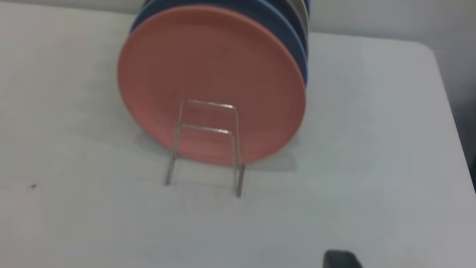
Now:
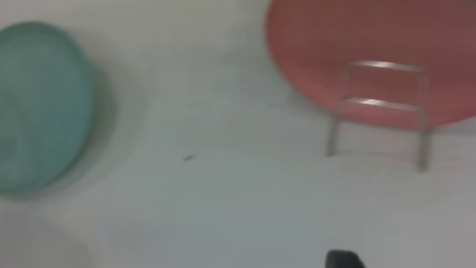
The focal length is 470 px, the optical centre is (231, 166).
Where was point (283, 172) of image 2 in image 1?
[126, 197]
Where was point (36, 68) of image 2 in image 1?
out of view
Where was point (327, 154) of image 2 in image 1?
[165, 183]
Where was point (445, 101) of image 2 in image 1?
[254, 142]
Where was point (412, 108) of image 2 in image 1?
[231, 148]
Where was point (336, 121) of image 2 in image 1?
[173, 158]
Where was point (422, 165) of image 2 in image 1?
[238, 193]
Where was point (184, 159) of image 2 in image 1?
[31, 185]
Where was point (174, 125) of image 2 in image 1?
[22, 155]
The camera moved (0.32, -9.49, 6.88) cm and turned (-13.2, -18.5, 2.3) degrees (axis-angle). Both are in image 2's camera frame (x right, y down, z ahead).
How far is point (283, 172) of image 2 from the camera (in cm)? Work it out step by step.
Match in image 1: (126, 197)
Lens distortion: small
Corrected for the turn = (126, 197) rotated by (13.2, 18.5, -2.3) degrees = (279, 89)
Shift in y = 89 - 172 = -83 px
Pixels from centre = 89 - 166 = -77 px
Depth = (focal length * move down - pixels from centre * move ahead) / shift = (470 * (-9.49) - (-77) * 6.88) / (-83) = (-4460.3 - (-529.76)) / (-83) = -3930.54 / (-83) = 47.4 cm
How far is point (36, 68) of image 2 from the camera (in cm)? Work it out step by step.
Match in image 1: out of view, so can't triangulate
Depth ~ 58.4 cm
